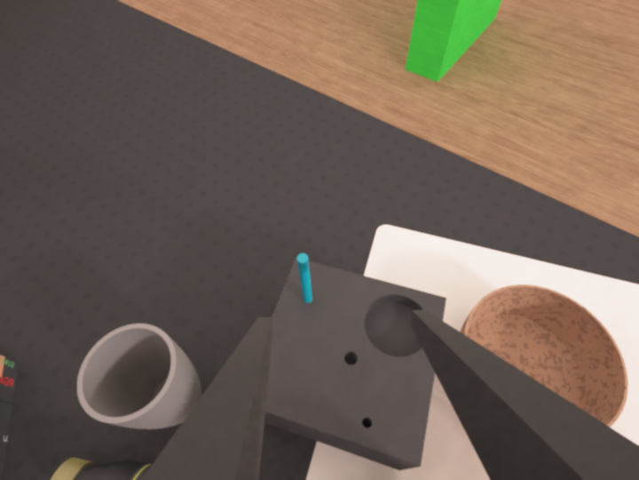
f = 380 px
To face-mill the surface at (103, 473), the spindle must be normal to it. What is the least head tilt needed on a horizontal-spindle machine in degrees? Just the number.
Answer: 47
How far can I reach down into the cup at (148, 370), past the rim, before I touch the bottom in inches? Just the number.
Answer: 3
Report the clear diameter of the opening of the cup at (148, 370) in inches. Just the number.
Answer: 2
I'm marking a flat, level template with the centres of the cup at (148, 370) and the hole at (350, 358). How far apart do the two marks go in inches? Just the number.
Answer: 5
